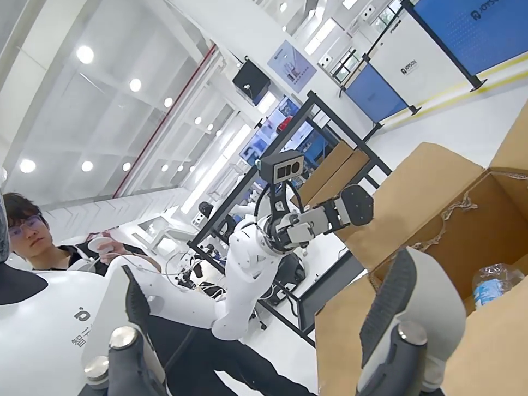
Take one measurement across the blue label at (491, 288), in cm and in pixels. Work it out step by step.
True span ≈ 4.0 cm
Endpoints: (474, 298), (501, 283)
Span in pixels = √((501 - 474)² + (298 - 283)²) = 31 px
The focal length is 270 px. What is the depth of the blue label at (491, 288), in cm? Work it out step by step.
Depth = focal length × true span / span in pixels = 270 × 4.0 / 31 = 34.8 cm
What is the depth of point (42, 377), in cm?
28.7
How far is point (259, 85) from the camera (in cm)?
386.7
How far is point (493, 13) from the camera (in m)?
1.78
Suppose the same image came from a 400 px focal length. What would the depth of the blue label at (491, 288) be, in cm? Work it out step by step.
Depth = focal length × true span / span in pixels = 400 × 4.0 / 31 = 51.6 cm
